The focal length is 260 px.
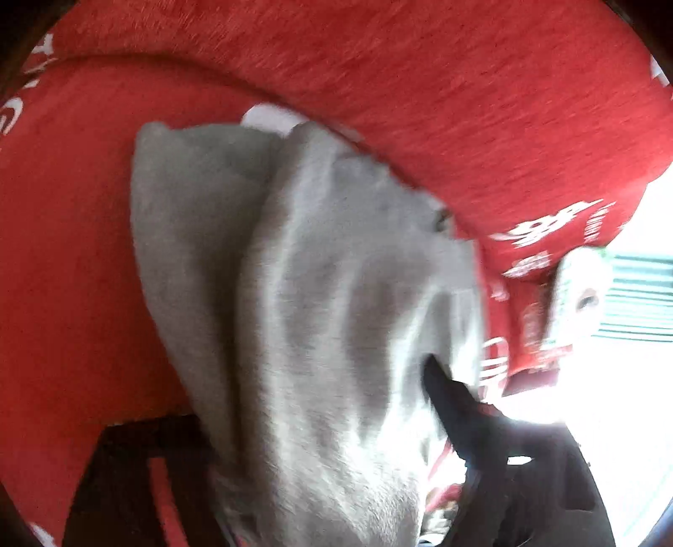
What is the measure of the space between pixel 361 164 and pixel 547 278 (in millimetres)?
867

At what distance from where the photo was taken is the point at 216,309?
0.10 metres

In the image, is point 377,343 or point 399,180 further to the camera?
point 399,180

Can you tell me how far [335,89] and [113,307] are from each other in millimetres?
176

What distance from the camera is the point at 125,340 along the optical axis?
86 mm

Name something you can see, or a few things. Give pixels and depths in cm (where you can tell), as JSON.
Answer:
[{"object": "white cushion", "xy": [581, 290]}, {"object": "folded grey fleece garment", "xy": [329, 316], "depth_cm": 13.8}, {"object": "red sofa", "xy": [463, 105]}]

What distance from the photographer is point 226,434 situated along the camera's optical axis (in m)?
0.08

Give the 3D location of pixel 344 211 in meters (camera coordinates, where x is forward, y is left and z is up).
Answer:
(0.164, -0.006, 0.050)

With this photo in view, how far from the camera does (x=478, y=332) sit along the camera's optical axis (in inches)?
12.89

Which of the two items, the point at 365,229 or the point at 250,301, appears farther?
the point at 365,229

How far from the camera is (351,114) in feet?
0.52

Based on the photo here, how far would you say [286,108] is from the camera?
152mm

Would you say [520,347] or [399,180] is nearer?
[399,180]

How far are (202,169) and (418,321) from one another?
0.17 m

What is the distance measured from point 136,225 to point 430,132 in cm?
20.1

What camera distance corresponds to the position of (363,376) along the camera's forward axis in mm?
144

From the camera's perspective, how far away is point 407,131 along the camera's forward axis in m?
0.17

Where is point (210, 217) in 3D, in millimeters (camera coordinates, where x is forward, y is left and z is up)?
(103, 55, 31)
